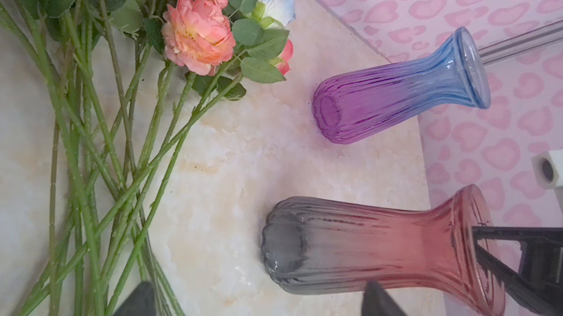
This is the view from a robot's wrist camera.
Query: Compared to the peach-pink rose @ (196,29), is the red vase more to the left or to the right in this photo?
Result: right
Query: If the robot picked up the peach-pink rose and carried it over to the red vase, would it move up or down in the image?
Result: down
